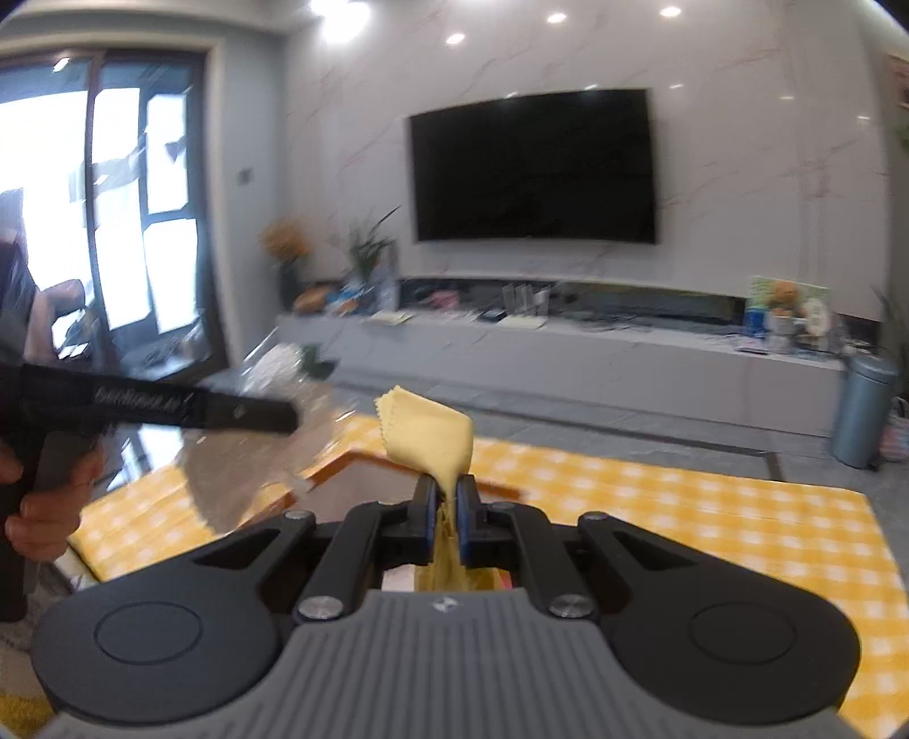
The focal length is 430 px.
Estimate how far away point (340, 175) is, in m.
2.380
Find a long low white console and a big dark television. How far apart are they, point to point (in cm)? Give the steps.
Long low white console: pixel (676, 373), depth ~ 155.6 cm
Big dark television: pixel (560, 165), depth ~ 165.2 cm
Difference across the image ~ 101.1 cm
Depth difference = 165.2 - 155.6 = 9.6 cm
Distance = sqrt(difference across the image**2 + depth difference**2) = sqrt(101.1**2 + 9.6**2) = 101.6 cm
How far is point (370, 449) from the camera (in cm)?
71.9
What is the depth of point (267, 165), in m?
2.509
